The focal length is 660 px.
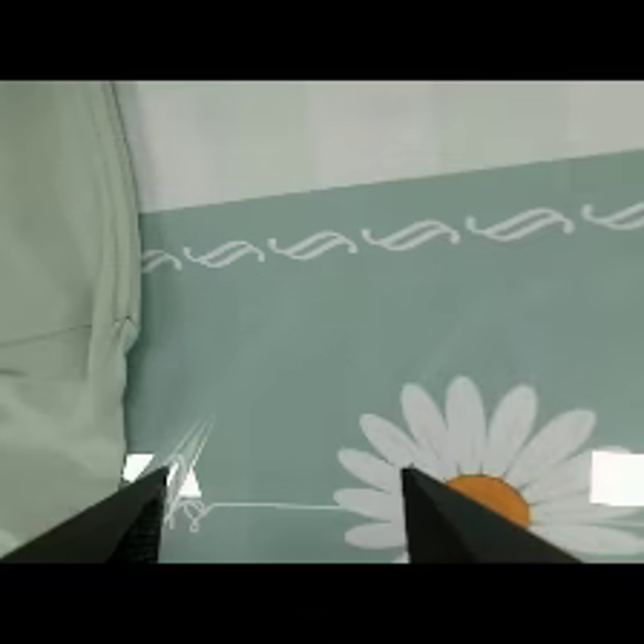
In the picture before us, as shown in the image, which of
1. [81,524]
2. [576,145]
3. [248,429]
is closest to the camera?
[81,524]

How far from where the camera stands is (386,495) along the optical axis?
27.8 cm

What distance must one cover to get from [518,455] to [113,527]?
0.164 m

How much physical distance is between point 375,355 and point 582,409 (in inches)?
2.99

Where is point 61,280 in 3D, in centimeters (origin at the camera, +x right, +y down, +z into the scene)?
(-9.2, -3.4, 27.9)

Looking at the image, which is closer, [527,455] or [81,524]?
[81,524]

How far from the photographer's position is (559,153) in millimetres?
202

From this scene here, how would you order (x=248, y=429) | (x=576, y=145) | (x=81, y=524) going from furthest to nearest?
1. (x=248, y=429)
2. (x=576, y=145)
3. (x=81, y=524)

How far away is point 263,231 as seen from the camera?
0.242m

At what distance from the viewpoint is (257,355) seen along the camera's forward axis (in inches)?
10.50

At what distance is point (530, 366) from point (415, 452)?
58mm

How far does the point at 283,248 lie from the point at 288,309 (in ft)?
0.078

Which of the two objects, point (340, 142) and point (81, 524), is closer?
point (81, 524)

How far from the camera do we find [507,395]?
9.53 inches

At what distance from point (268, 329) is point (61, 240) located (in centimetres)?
9.3

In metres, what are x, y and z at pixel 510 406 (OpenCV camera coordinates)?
(0.085, 0.017, 0.243)

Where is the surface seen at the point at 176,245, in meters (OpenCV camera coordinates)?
(-0.040, -0.044, 0.255)

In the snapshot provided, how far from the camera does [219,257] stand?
25.2 cm

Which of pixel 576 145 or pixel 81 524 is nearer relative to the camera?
pixel 81 524

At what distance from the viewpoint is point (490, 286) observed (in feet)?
0.743

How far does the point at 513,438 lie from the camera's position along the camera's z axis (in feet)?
0.816

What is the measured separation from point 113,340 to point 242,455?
0.248ft

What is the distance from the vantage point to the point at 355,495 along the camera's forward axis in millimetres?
283
